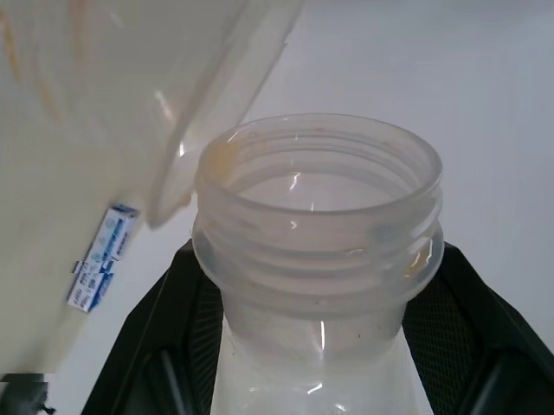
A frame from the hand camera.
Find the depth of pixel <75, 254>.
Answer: 46 cm
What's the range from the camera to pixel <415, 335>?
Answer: 8 cm
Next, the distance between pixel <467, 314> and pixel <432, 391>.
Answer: 2 cm
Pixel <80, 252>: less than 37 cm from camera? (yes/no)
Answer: No
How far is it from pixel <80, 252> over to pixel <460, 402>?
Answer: 51 cm
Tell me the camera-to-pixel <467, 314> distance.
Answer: 6 cm
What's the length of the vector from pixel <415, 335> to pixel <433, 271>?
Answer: 2 cm
